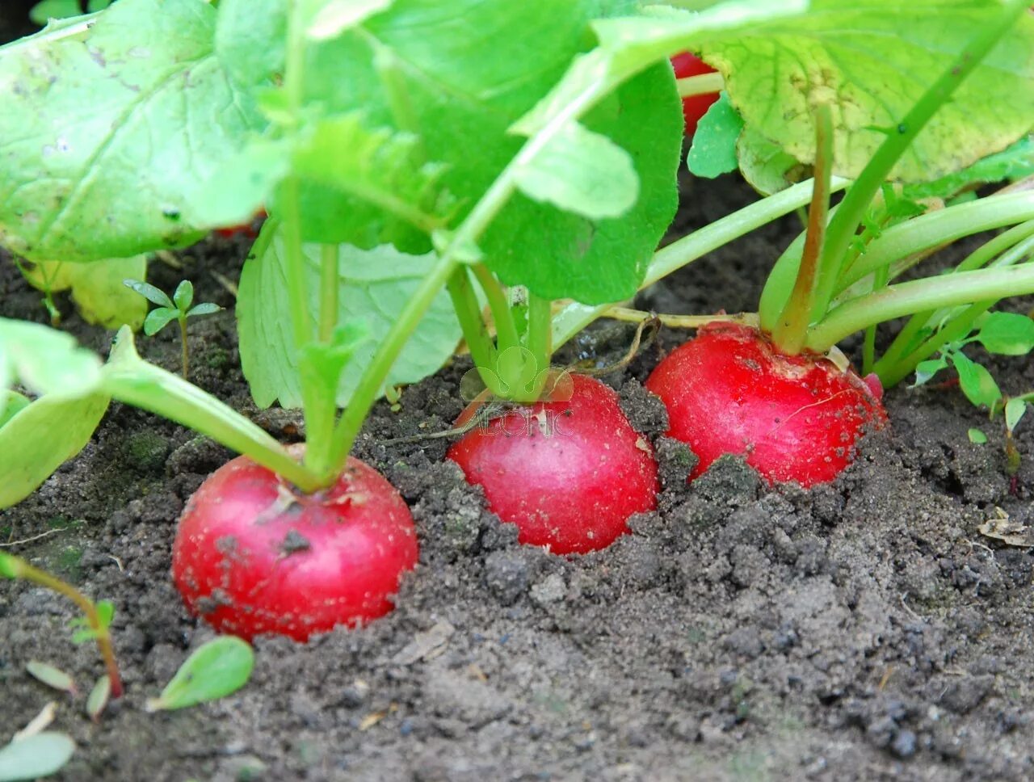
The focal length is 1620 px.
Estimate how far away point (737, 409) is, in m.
0.254
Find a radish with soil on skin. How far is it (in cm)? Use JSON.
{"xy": [765, 405], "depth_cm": 25.3}
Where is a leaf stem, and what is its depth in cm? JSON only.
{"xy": [449, 266], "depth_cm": 20.6}
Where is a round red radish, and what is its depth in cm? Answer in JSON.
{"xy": [291, 550], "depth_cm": 21.8}
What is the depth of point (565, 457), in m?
0.242
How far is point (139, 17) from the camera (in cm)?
24.3
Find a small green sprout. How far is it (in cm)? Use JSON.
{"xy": [170, 310], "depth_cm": 26.5}
